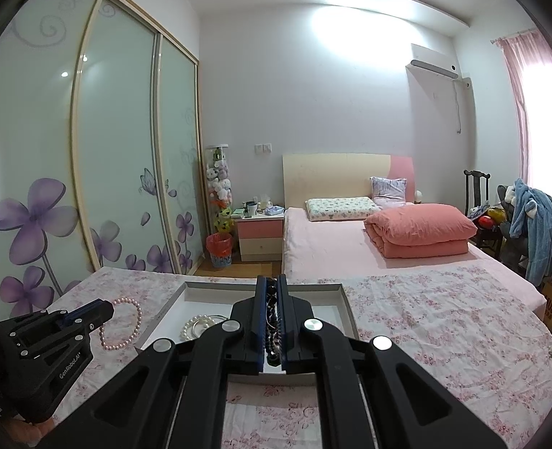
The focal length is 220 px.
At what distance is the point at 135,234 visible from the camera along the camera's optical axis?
4.044 feet

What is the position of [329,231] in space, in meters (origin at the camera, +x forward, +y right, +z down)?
(1.674, 0.410, 0.052)

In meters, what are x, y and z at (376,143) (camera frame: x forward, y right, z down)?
(2.148, 1.106, -0.883)

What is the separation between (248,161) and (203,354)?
2.355 metres

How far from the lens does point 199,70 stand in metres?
2.006

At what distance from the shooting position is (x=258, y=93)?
208.1 centimetres

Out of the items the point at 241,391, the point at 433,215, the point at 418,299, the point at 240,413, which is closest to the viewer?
the point at 240,413

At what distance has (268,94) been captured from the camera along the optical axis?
2081mm

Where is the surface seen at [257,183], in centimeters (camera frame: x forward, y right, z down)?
(234.8, -19.4, -44.3)

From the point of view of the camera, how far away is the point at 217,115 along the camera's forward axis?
2.162 meters

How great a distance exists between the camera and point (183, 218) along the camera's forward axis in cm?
188.6

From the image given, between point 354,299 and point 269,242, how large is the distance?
174.3cm

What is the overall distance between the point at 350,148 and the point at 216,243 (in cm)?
169.2

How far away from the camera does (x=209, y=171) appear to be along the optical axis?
84.00 inches

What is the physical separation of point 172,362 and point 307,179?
2.269 meters

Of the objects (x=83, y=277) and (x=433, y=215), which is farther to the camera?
(x=433, y=215)

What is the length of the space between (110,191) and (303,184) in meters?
1.767

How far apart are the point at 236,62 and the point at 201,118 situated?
0.769 m

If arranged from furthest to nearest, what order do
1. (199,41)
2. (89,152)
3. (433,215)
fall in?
(199,41) > (433,215) > (89,152)

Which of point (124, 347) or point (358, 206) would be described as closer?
point (124, 347)

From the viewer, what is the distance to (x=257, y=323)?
8.1 centimetres

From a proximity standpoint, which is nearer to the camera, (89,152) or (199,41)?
(89,152)

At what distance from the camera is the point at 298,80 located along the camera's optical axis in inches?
79.46
